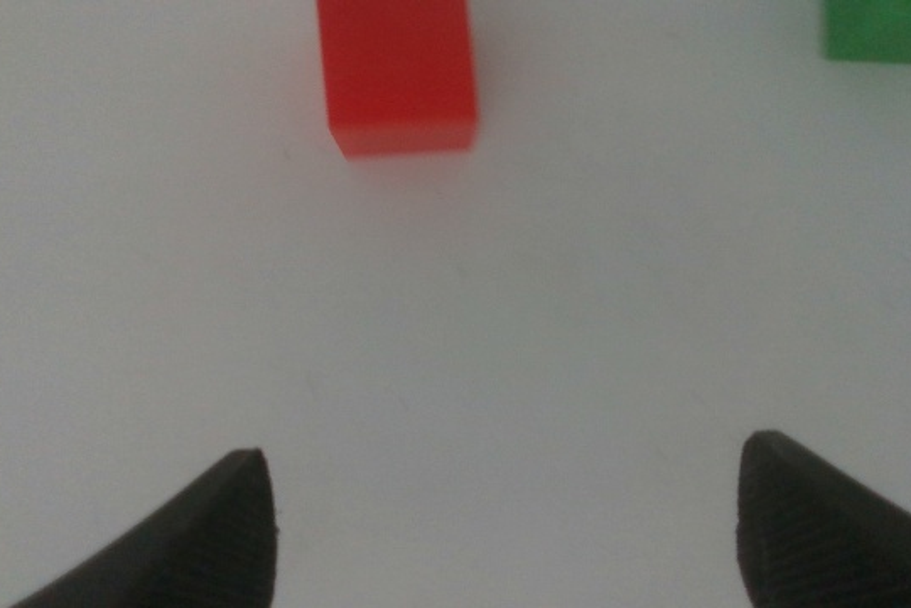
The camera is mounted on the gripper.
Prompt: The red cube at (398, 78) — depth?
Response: about 26.1 cm

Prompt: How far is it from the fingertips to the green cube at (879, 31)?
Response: about 26.7 cm

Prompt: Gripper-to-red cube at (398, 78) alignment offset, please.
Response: left by 3.4 cm, up by 5.1 cm

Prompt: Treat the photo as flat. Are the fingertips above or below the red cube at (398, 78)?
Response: below

